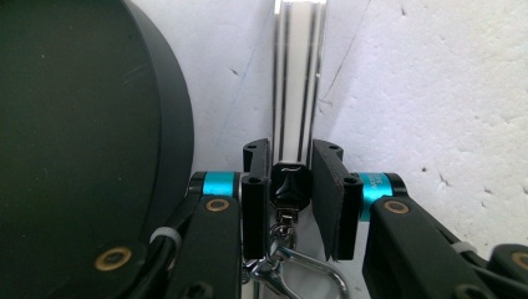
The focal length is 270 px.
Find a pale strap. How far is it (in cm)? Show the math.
Location: (299, 75)
Opposite edges: (274, 81), (317, 82)
Size in the image = sqrt((317 - 274)^2 + (82 - 81)^2) = 43 px
Real size: about 1.5 cm
Depth = focal length * real size / size in the image = 270 * 1.5 / 43 = 9.4 cm
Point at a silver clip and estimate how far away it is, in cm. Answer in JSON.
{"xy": [293, 267], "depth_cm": 10.9}
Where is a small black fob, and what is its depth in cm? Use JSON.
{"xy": [289, 183], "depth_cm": 8.8}
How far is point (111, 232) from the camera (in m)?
0.118
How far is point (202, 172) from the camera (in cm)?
8.1
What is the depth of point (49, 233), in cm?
12.1
